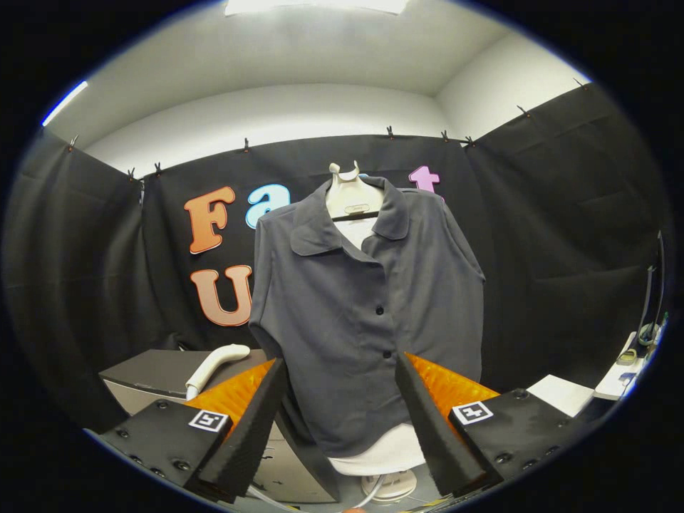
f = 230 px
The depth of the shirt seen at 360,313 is 0.408 meters.
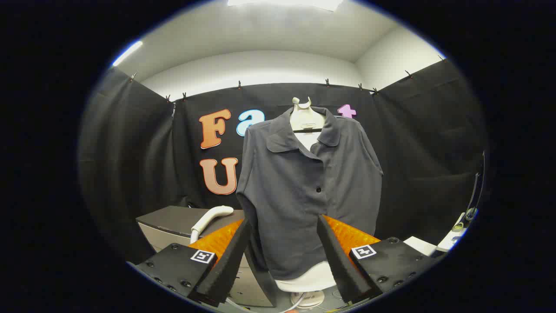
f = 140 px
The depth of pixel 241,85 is 1.115 meters.
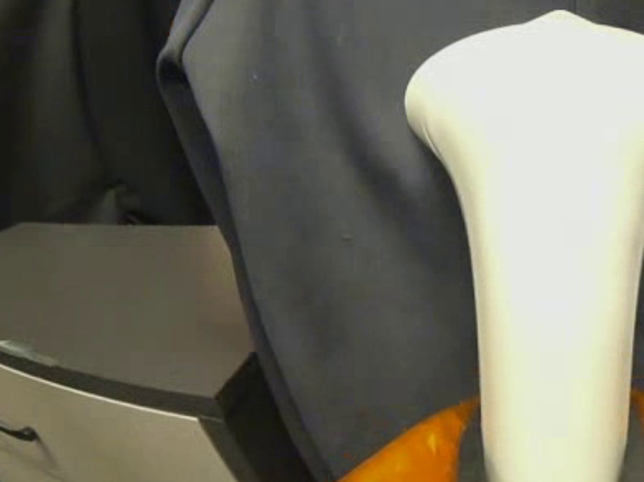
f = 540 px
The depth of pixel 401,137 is 0.206 meters.
